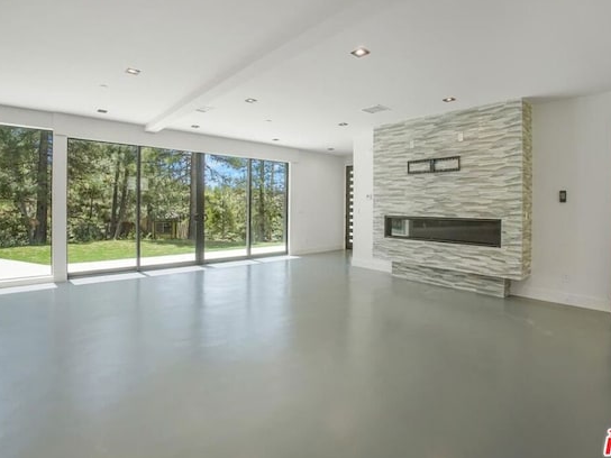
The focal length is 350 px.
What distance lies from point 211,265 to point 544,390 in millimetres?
6360

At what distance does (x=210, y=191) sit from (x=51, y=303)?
3977 millimetres

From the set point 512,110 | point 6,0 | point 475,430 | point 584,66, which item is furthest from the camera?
point 512,110

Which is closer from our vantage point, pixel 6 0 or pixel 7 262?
pixel 6 0

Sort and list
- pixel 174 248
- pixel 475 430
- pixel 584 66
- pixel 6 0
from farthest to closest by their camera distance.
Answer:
1. pixel 174 248
2. pixel 584 66
3. pixel 6 0
4. pixel 475 430

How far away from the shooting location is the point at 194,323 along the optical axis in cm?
384

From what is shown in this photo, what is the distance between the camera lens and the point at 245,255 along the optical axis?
8.63 meters

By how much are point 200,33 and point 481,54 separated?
8.66 feet

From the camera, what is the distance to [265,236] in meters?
9.03

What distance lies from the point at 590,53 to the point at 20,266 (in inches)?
319

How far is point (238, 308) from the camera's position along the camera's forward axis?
4.45 m

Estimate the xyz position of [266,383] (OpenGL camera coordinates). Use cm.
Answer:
(-28, -112, -256)

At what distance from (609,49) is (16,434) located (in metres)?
5.43

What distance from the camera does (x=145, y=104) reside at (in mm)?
5264

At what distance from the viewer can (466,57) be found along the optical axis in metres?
3.50

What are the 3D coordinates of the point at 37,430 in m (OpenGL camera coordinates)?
(-1.53, -1.15, -1.98)

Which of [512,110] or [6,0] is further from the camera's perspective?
[512,110]

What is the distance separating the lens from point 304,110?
5.46 metres

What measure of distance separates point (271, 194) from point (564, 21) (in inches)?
275

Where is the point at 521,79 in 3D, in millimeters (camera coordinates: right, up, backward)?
(2469, 1715, -4064)

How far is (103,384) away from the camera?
8.22 feet

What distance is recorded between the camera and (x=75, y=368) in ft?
8.99

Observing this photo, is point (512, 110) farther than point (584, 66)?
Yes
